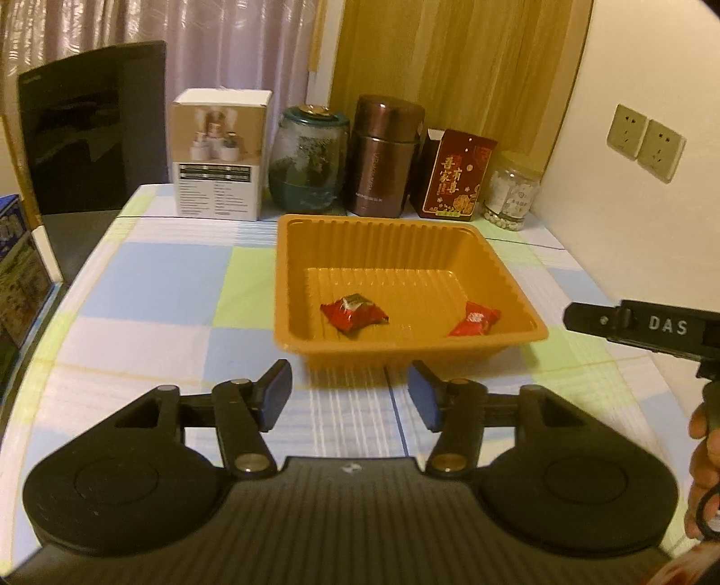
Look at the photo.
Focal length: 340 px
Comparing the checked tablecloth seen at (149, 287) and the brown canister seen at (385, 155), the more distant object is the brown canister.
By my estimate, the orange tray seen at (407, 342) is 27.3 centimeters from the camera.
The Euclidean distance from the checked tablecloth seen at (149, 287) to the orange tray seen at (407, 342) measures 30.0 centimeters.
Of the gold-marked candy seen at (354, 312) and the white box seen at (219, 152), the camera is closer to the gold-marked candy.
From the viewpoint of this photo, the plain red candy seen at (474, 318) is 35.8 centimeters away.
The red carton seen at (454, 178) appears at a camera distance of 53.7 centimeters.
Relative to the camera, point (220, 554) sits at a depth of 3.6 centimeters.
